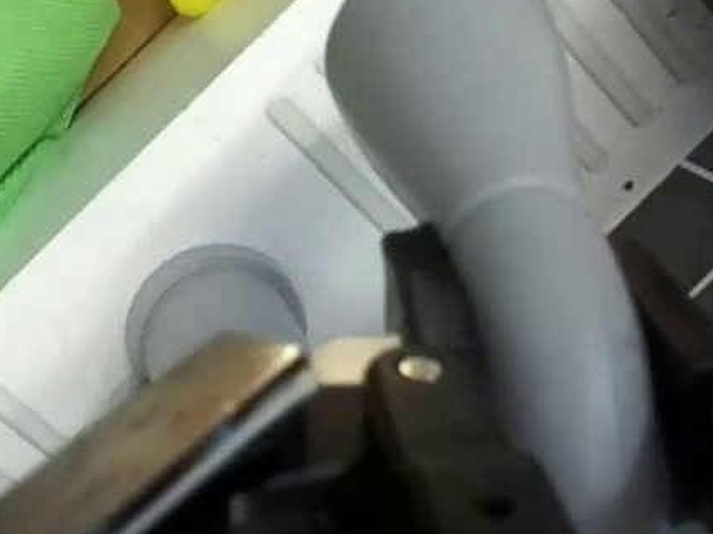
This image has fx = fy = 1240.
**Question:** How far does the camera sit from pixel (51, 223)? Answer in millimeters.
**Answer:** 337 mm.

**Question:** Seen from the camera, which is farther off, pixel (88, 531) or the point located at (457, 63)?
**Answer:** The point located at (457, 63).

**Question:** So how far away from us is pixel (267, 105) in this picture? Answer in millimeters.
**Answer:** 326 mm.

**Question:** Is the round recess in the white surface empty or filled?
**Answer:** It looks empty.

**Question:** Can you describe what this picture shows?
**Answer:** A robot gripper holds a smooth grey object with a flared end above a white rack with slots and a round recess, with a bright green item in the corner.

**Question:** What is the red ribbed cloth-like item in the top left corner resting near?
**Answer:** It's green, not red; it's beside a white rack.

